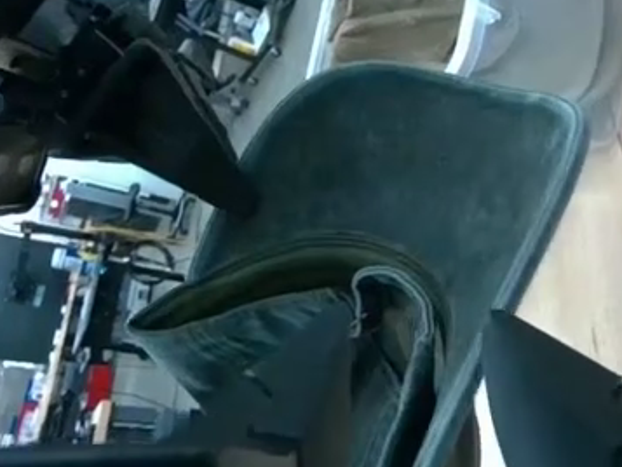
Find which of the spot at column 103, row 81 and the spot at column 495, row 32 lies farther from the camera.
spot at column 495, row 32
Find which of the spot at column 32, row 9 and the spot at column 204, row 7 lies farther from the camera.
spot at column 204, row 7
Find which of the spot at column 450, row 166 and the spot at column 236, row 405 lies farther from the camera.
spot at column 450, row 166
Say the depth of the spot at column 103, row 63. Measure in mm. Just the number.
225
